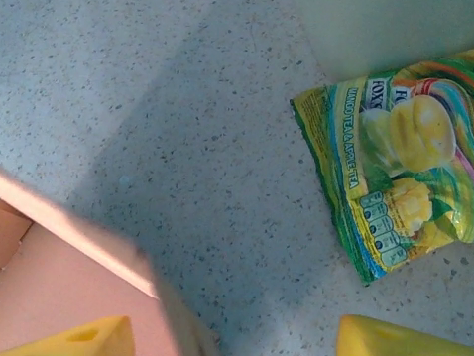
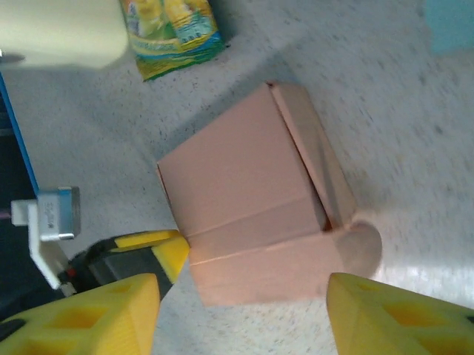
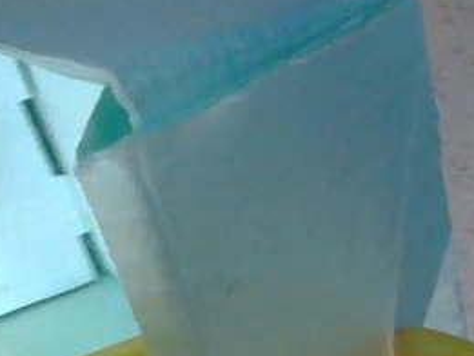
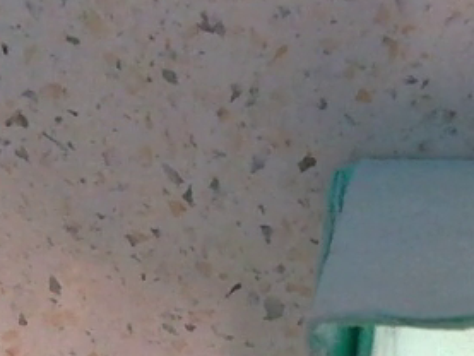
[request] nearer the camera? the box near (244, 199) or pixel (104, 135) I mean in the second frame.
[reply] box near (244, 199)
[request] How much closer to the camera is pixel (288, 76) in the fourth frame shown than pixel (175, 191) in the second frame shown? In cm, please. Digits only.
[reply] 17.2
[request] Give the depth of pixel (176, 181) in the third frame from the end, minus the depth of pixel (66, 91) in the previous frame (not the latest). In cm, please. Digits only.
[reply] 7.5
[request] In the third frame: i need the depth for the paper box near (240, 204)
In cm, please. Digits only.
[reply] 7.2
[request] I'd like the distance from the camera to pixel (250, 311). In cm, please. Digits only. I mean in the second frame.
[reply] 30.5
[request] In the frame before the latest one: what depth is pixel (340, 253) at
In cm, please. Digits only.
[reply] 8.3
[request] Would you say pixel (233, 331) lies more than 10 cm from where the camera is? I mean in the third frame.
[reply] No.
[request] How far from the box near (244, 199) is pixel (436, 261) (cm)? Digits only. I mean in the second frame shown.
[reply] 13.2
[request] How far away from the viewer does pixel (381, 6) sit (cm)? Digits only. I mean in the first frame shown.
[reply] 20.9
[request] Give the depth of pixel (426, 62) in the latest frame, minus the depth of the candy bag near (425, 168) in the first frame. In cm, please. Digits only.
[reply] -11.2
